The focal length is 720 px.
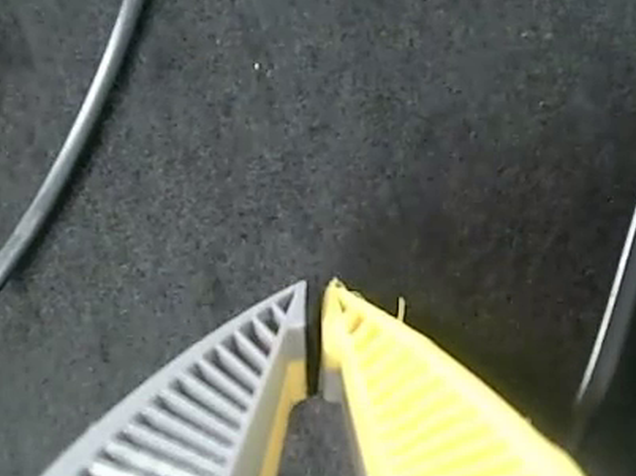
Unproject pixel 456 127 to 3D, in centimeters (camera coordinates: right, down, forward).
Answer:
(2.5, -2.0, 12.9)

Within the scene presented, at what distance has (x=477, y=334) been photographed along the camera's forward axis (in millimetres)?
130

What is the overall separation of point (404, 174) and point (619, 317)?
45 mm

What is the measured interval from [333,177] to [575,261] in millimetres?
47

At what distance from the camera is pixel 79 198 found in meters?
0.15

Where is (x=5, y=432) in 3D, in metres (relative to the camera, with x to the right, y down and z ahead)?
(-0.067, 0.042, 0.163)

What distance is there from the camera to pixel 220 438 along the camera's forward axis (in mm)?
95

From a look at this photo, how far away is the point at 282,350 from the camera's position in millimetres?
112

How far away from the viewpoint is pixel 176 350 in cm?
14.9

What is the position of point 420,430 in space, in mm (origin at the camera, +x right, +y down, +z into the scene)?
(14, 25, 97)

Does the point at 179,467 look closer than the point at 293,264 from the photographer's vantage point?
Yes

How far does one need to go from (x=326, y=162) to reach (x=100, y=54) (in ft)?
0.18

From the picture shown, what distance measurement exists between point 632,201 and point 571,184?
0.01 meters

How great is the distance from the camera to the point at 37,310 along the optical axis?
15.9 cm

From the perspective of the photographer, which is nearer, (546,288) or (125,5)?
(546,288)

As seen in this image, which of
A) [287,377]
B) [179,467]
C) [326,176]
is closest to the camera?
[179,467]

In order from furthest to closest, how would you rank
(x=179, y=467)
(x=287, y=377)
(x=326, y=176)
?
1. (x=326, y=176)
2. (x=287, y=377)
3. (x=179, y=467)

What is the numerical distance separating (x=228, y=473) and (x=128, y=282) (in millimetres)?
72

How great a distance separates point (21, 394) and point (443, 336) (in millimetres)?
93

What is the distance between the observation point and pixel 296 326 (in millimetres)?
117

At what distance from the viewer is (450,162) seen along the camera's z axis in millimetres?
130

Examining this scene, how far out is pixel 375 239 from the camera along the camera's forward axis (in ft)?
0.44

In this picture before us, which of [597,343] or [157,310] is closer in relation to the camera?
[597,343]
